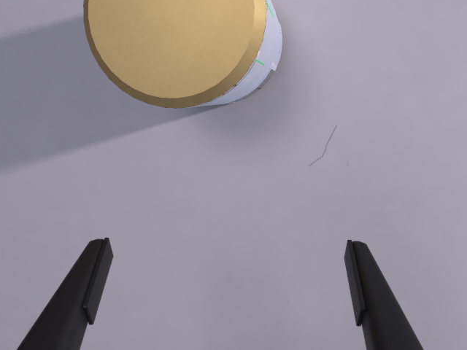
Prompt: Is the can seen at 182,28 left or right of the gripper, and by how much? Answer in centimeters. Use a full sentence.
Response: The lateral move that lines the hand up with the can seen at 182,28 is 2.0 centimeters to the left.

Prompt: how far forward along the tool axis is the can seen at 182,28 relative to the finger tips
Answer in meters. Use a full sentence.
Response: The axial distance from the jaws to the can seen at 182,28 is 0.080 meters.

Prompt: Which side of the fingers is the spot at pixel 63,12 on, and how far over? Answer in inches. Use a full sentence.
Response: Lining my fingers up with the spot at pixel 63,12 takes a sideways move of 4.4 inches to the left.

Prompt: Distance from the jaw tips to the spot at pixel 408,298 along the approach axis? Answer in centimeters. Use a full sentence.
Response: The axial distance from the jaws to the spot at pixel 408,298 is 8.3 centimeters.

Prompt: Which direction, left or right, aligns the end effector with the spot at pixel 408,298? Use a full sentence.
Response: The side of the gripper that the spot at pixel 408,298 is on is the right.

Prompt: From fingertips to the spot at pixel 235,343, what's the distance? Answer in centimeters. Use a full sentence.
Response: Distance from the claw tips to the spot at pixel 235,343 is estimated at 19.7 centimeters.

